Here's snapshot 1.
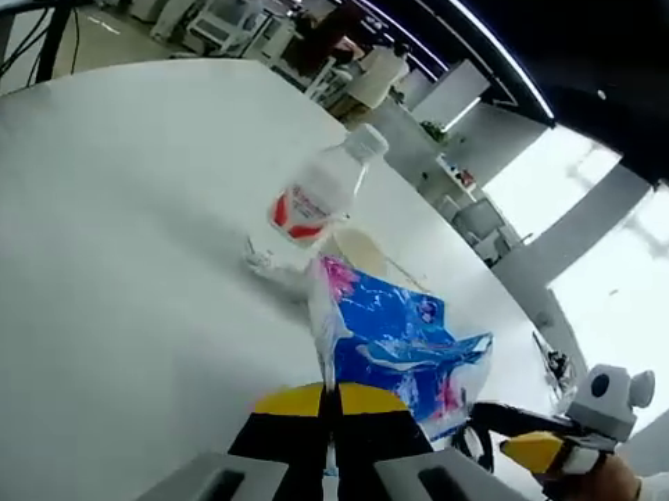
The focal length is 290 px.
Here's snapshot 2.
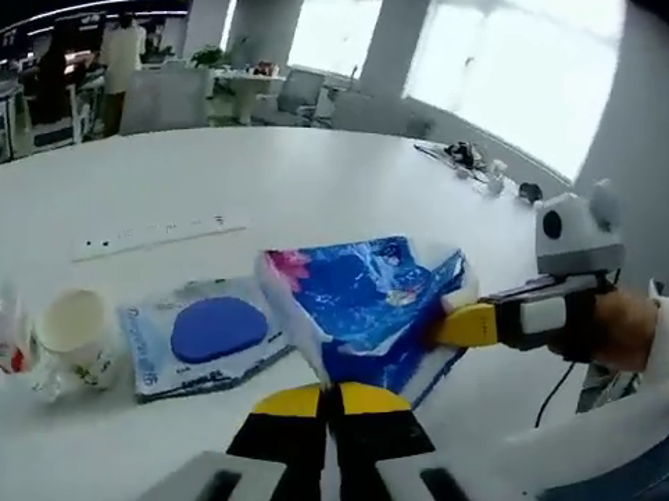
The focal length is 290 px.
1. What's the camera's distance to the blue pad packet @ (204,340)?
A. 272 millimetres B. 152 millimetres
A
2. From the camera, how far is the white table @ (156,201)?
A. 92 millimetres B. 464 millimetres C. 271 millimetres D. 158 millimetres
B
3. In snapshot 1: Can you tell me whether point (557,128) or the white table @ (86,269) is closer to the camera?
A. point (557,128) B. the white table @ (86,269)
B
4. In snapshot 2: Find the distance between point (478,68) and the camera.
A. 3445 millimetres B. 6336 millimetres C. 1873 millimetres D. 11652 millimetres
C
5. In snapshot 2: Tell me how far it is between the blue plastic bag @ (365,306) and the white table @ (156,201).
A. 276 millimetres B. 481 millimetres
B
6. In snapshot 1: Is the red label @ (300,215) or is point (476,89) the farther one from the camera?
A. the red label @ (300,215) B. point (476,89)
B
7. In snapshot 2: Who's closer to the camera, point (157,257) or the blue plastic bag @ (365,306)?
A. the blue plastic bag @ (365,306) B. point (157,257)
A
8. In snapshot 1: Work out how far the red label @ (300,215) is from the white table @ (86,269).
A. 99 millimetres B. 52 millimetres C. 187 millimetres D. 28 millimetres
C
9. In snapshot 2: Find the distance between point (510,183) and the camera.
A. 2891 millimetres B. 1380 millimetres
B
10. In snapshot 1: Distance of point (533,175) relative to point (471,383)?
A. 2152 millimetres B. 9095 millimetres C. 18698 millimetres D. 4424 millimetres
D
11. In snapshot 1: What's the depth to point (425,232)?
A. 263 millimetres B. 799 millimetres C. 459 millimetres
B
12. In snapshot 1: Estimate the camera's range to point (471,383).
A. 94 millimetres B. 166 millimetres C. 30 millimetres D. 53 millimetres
B
